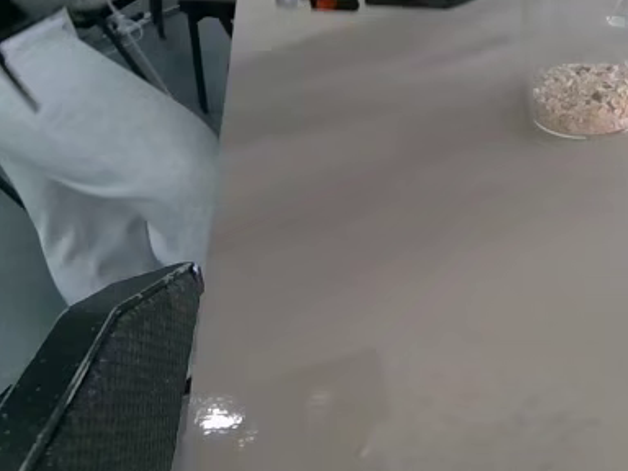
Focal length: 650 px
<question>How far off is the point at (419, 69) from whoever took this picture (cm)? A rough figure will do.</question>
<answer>Approximately 38 centimetres.</answer>
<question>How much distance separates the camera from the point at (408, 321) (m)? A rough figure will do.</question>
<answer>About 0.23 metres.</answer>
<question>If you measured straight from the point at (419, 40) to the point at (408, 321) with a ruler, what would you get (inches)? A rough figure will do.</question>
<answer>Straight line: 9 inches.</answer>
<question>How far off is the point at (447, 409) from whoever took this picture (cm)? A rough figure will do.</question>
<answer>Somewhere near 20 centimetres.</answer>
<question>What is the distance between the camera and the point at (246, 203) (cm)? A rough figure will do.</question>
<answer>31 centimetres.</answer>
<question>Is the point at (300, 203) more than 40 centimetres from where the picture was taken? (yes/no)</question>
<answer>no</answer>
